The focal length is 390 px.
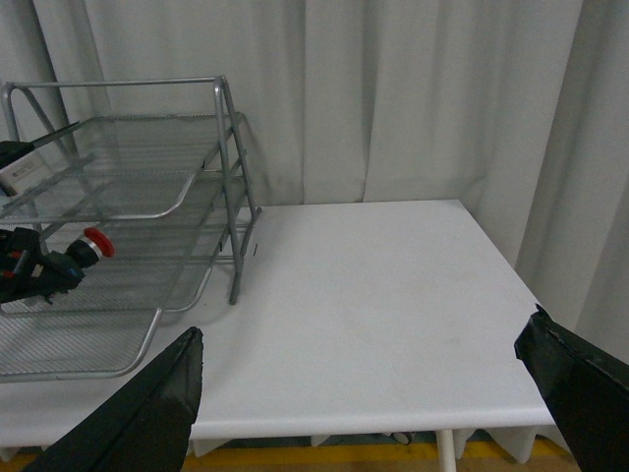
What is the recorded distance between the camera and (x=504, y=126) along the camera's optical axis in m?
0.661

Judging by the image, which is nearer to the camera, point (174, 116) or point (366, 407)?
point (366, 407)

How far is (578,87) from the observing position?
638 mm

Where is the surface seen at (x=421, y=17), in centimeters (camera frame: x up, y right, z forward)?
(33.6, 15.9, 58.4)

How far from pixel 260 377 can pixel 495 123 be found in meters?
0.569

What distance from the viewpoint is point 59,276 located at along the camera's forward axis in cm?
36.1

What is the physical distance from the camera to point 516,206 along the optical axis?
0.693 m

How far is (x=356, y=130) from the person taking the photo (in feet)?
2.237

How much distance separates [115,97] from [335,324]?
20.46 inches

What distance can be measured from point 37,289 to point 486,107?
26.94 inches

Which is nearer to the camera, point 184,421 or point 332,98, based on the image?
point 184,421

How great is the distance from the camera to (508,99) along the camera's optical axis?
64.1 centimetres

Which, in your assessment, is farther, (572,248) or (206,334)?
(572,248)

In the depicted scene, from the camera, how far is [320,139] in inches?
27.01

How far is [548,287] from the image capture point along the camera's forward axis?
785 mm

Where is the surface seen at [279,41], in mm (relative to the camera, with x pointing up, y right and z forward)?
(313, -56, 613)

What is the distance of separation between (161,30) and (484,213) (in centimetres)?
63.5
